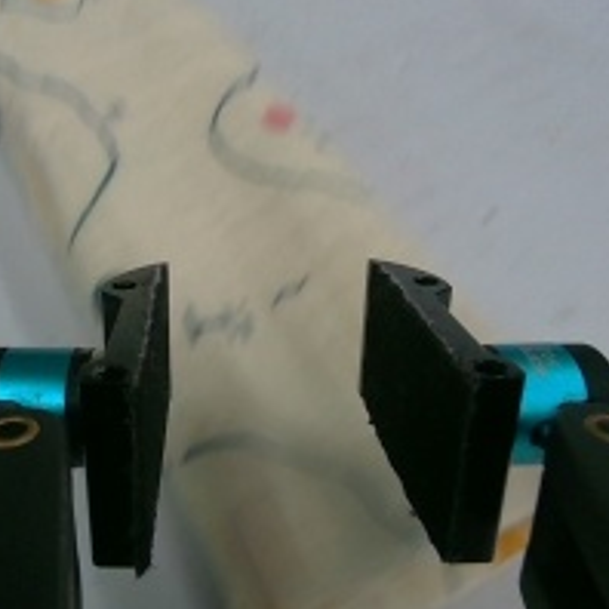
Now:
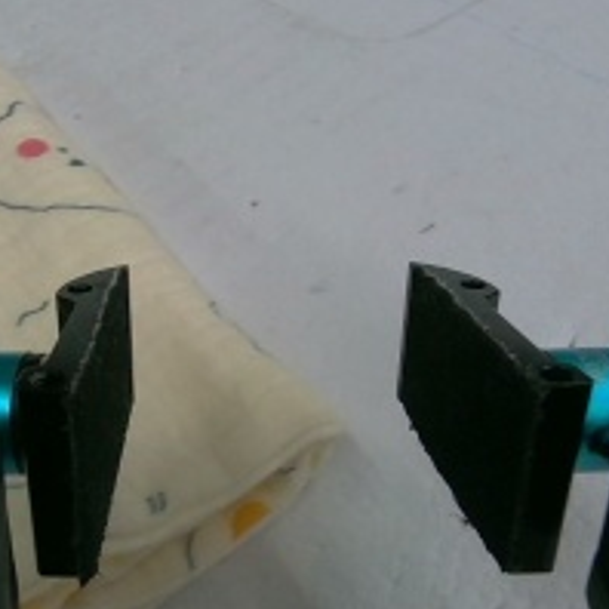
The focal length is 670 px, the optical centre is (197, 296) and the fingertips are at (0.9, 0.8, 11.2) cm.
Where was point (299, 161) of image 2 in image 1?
[537, 176]
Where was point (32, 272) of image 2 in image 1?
[282, 248]
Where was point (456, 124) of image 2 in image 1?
out of view
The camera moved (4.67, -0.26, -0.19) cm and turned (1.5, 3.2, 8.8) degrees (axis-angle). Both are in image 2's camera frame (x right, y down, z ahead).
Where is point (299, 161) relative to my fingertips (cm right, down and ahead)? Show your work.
In image 1: (537, 176)
Lens distortion: small
With the camera's turn undone = (537, 176) rotated by (-1.5, -3.2, -8.8) degrees = (470, 151)
Shift in x = 470 - 299 = 171 px
Pixels from centre = 470 - 197 = 273 px
Depth = (focal length * move right - pixels from centre * move ahead) / shift = (670 * 4.67 - 273 * (-0.19)) / 171 = (3128.9 - (-51.87)) / 171 = 3180.77 / 171 = 18.6 cm
Right of the camera = (x - centre x) * depth / focal length = (299 - 197) * 18.6 / 670 = 2.8 cm
Down from the camera = (y - centre y) * depth / focal length = (161 - 296) * 18.6 / 670 = -3.7 cm
From the fingertips = (right, down, depth) - fingertips = (2.8, -3.7, 18.6) - (0.9, 0.8, 11.2) = (1.9, -4.5, 7.4) cm
If I closed now, would that point be between the fingertips? no
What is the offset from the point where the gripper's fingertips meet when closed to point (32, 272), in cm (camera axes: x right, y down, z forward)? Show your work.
In image 1: (282, 248)
Lens distortion: small
With the camera's turn undone = (282, 248) rotated by (-1.5, -3.2, -8.8) degrees = (237, 256)
Shift in x = 237 - 32 = 205 px
Pixels from centre = 237 - 197 = 40 px
Depth = (focal length * move right - pixels from centre * move ahead) / shift = (670 * 4.67 - 40 * (-0.19)) / 205 = (3128.9 - (-7.6)) / 205 = 3136.5 / 205 = 15.3 cm
Right of the camera = (x - centre x) * depth / focal length = (32 - 197) * 15.3 / 670 = -3.8 cm
Down from the camera = (y - centre y) * depth / focal length = (272 - 296) * 15.3 / 670 = -0.5 cm
From the fingertips = (right, down, depth) - fingertips = (-3.8, -0.5, 15.3) - (0.9, 0.8, 11.2) = (-4.7, -1.3, 4.1) cm
If I closed now, would that point be between the fingertips? no
